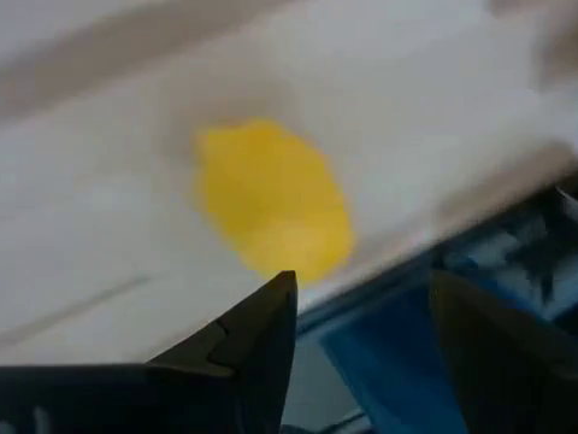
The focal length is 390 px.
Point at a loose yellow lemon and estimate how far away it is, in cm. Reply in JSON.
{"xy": [272, 198], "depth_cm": 11.9}
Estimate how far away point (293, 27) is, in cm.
13.8
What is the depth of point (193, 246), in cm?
16.2
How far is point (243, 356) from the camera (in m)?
0.06
